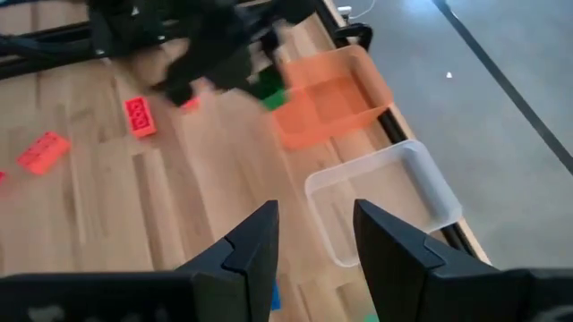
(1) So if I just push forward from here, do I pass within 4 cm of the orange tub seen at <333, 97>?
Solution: no
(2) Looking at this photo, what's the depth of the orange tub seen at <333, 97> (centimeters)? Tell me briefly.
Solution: Approximately 51.8 cm.
